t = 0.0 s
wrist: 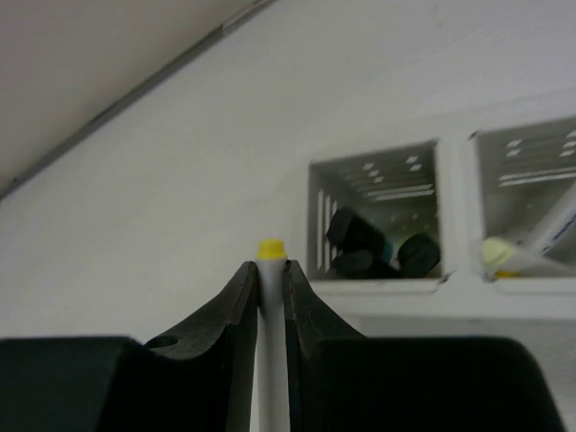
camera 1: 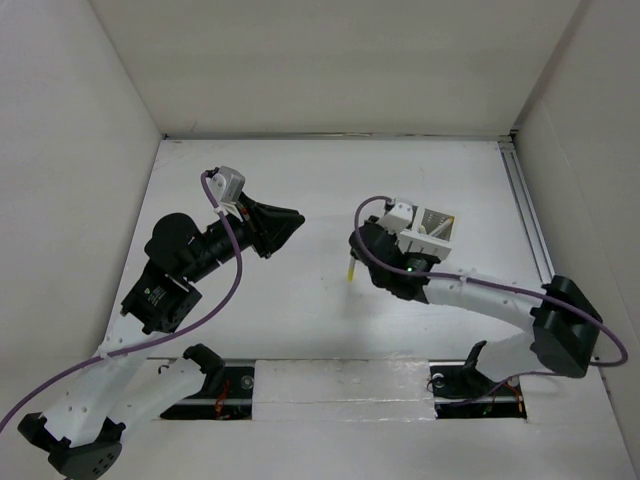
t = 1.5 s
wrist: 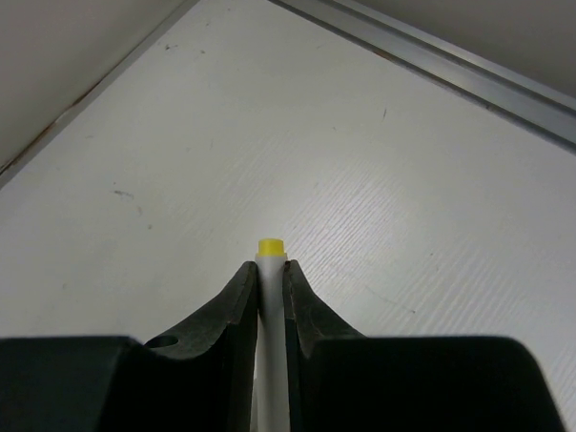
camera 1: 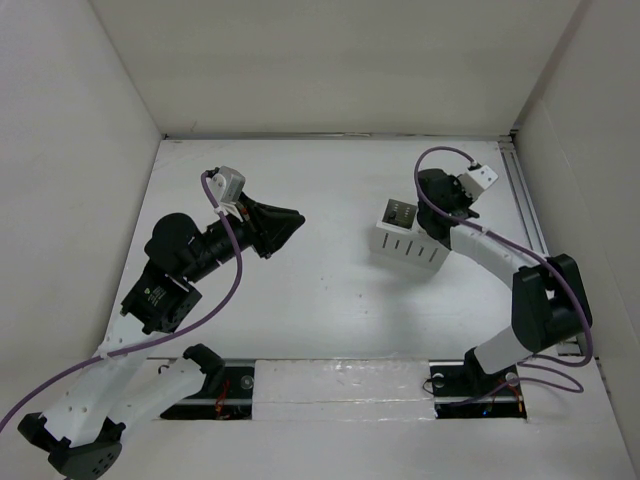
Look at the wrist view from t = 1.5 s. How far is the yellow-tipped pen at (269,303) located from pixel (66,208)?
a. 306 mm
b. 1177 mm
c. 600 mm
a
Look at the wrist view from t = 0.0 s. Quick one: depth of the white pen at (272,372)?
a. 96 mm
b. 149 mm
b
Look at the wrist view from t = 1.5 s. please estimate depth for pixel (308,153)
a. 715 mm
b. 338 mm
b
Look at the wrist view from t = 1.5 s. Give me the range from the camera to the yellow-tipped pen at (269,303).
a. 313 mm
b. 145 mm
b
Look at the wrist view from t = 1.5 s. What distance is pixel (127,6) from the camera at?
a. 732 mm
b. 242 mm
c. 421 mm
c
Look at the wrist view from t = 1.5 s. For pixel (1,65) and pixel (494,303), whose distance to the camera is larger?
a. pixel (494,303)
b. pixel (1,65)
b
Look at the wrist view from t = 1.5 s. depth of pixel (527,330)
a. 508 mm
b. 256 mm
b
